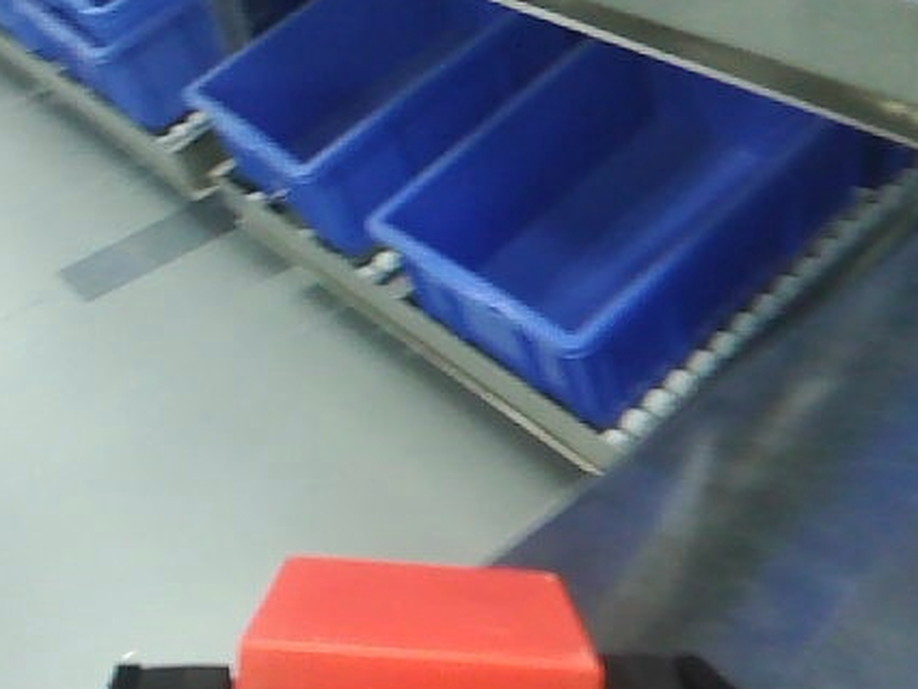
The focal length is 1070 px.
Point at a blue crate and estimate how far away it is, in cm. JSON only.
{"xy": [586, 240], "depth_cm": 121.1}
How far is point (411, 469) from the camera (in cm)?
133.7
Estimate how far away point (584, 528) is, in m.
0.36
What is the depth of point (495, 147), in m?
1.14
